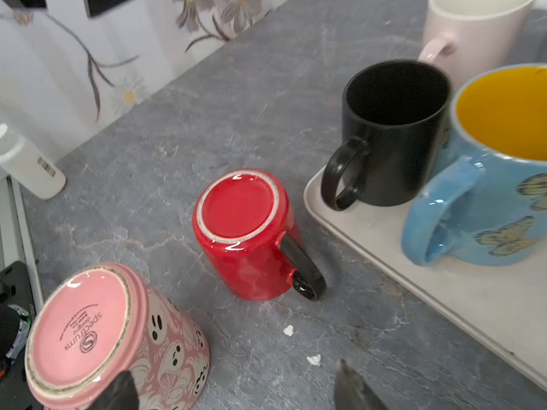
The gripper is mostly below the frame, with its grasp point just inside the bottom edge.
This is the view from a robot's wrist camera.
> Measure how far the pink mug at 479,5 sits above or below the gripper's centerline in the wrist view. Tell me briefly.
Shift 12.9 centimeters up to line up.
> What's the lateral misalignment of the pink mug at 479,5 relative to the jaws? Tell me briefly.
Roughly 24.5 centimeters to the right.
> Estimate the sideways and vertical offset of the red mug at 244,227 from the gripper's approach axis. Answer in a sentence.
The gripper should go 1.0 centimeters to the right and 2.6 centimeters down.
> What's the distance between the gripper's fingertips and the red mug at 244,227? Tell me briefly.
I'd put it at 15.1 centimeters.
